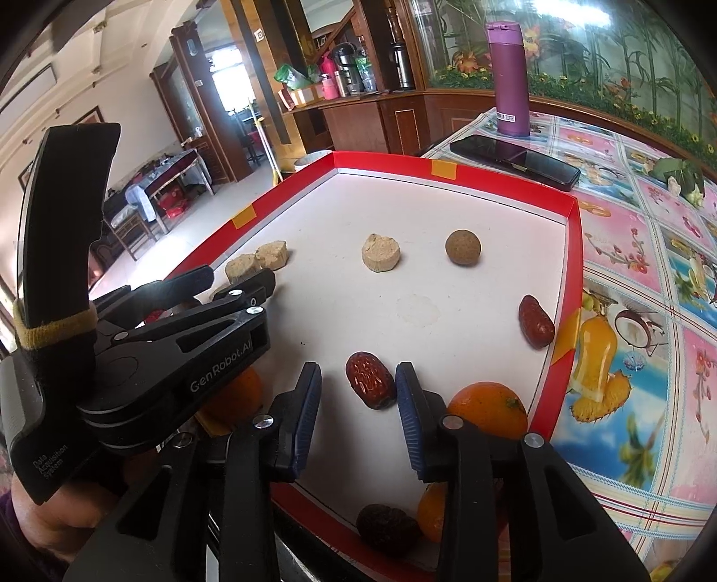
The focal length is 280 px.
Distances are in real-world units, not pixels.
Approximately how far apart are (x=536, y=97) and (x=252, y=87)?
6.512 feet

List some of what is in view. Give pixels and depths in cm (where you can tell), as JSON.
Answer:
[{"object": "purple bottle", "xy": [511, 76]}, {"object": "dark date", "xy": [386, 523], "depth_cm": 7.5}, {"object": "phone", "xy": [515, 161], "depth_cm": 25.4}, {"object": "wrinkled red date", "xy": [369, 385], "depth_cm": 11.4}, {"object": "orange", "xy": [488, 410], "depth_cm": 8.2}]

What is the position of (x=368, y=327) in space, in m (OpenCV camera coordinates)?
(0.007, 0.016, 0.151)

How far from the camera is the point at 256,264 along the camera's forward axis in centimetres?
17.5

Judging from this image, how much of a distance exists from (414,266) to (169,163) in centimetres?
379.8

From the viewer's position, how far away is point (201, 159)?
2850mm

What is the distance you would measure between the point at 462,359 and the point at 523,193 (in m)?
0.157

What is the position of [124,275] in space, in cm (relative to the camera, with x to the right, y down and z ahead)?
(-267.3, -27.4, 233.8)

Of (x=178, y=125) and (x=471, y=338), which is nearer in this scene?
(x=471, y=338)

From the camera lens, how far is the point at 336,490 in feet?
0.321

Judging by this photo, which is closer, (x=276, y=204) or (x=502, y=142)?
(x=276, y=204)

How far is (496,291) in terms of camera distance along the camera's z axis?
149mm

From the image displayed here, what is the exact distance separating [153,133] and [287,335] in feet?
16.894

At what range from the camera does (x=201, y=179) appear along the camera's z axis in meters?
3.058

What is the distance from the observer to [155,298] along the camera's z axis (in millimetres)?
139

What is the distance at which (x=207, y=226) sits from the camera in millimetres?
2373

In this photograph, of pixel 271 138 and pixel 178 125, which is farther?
pixel 178 125

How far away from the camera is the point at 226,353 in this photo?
3.45 inches
